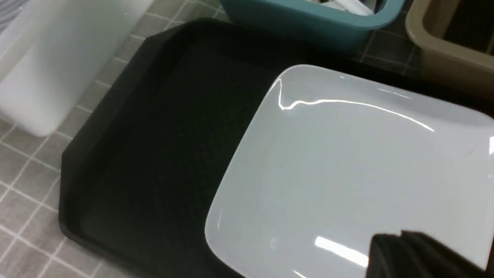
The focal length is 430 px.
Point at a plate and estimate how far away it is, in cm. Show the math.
Position in the image: (355, 175)
Opposite edges: (229, 164), (493, 240)
Size in pixels = sqrt((493 - 229)**2 + (240 - 164)**2) = 275 px
Actual size ~ 24.9 cm
Distance from the camera = focal length * actual size / size in pixels = 430 * 24.9 / 275 = 38.9 cm
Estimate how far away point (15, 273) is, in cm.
42.1
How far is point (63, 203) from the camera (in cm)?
43.0
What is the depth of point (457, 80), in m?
0.430
